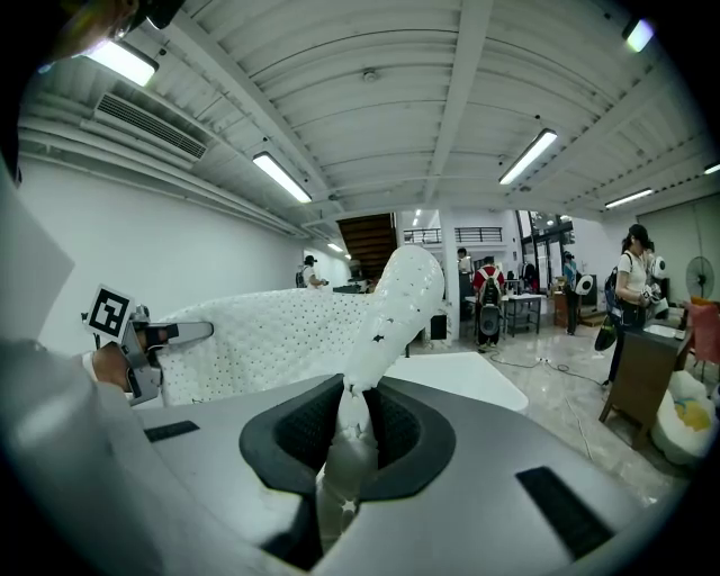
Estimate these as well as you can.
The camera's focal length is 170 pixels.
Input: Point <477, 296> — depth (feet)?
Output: about 8.4 feet
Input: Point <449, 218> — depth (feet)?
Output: about 9.7 feet
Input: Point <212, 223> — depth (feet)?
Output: about 6.9 feet
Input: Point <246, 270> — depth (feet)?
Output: about 9.4 feet
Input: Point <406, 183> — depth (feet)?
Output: about 8.9 feet
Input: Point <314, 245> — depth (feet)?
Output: about 15.4 feet
